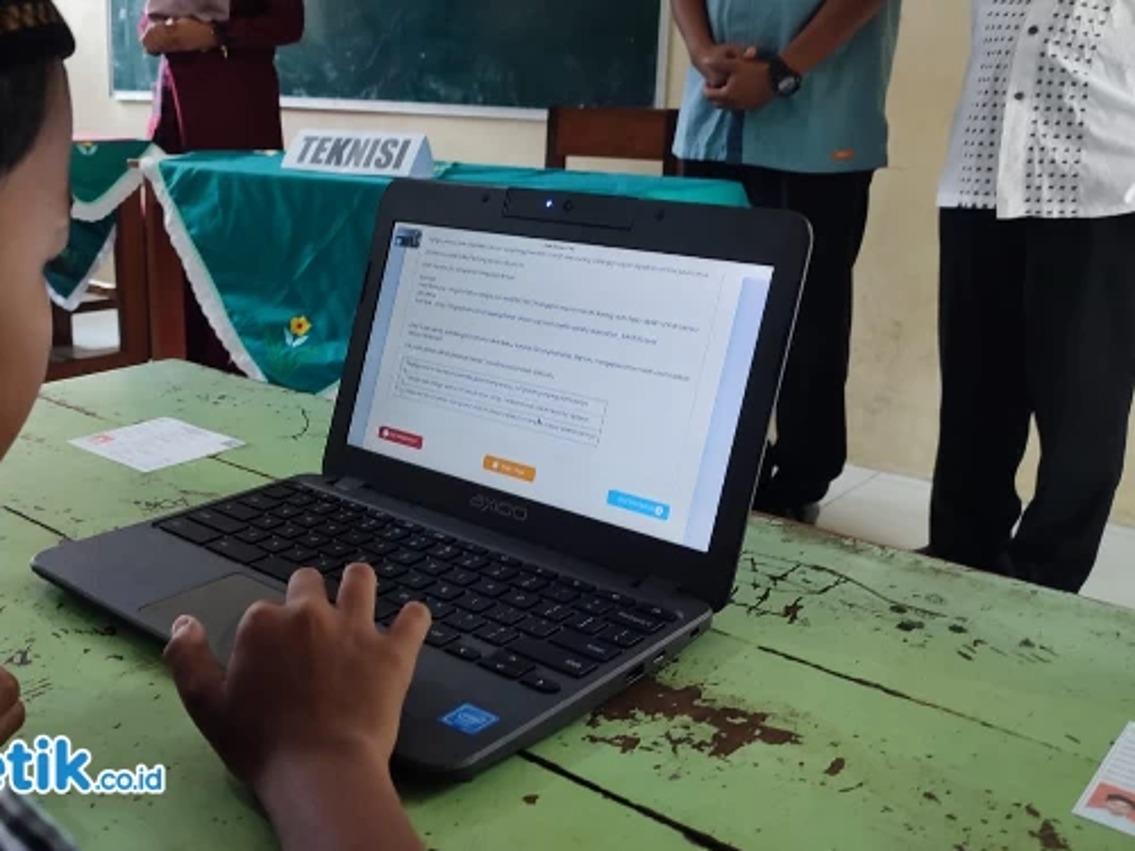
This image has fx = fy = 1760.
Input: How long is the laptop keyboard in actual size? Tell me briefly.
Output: I'd put the laptop keyboard at 10.3 inches.
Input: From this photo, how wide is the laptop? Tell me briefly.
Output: It's about 11.2 inches across.
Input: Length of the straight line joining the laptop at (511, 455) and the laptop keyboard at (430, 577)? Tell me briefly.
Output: Best guess: 3.7 inches.
